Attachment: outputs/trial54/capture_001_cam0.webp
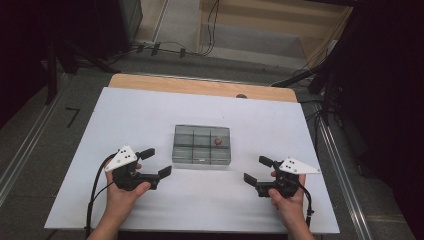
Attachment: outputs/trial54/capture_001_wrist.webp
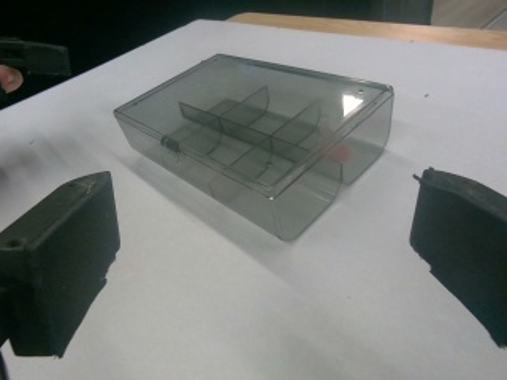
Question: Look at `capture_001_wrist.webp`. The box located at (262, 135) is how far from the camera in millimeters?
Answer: 253 mm

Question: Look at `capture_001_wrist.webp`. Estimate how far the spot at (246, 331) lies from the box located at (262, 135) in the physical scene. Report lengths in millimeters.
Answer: 138 mm

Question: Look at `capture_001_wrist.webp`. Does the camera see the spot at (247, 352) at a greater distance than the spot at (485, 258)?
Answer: yes

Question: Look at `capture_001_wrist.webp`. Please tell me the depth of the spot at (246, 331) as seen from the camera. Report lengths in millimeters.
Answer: 172 mm

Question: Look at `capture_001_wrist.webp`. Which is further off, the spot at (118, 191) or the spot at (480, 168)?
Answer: the spot at (118, 191)

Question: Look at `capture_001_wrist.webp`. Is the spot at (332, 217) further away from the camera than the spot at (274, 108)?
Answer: no

